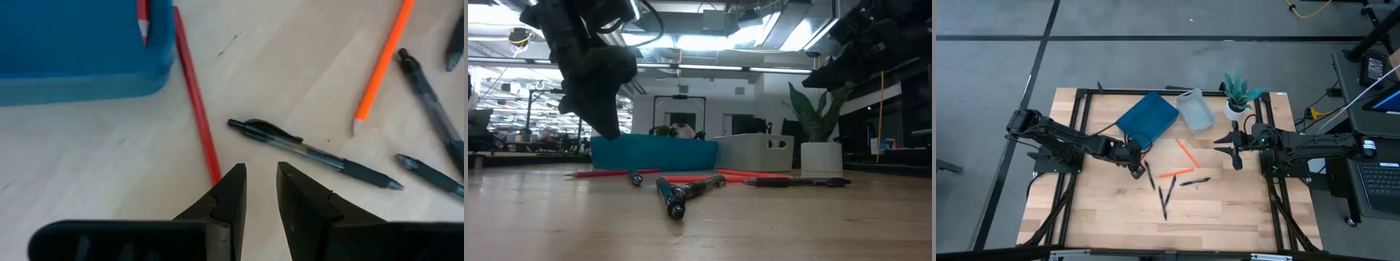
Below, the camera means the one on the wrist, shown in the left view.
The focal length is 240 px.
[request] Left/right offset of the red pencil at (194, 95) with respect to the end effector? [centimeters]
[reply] From here, 3.6 cm to the left.
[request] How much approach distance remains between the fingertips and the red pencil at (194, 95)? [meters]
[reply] The red pencil at (194, 95) is 0.055 m ahead.
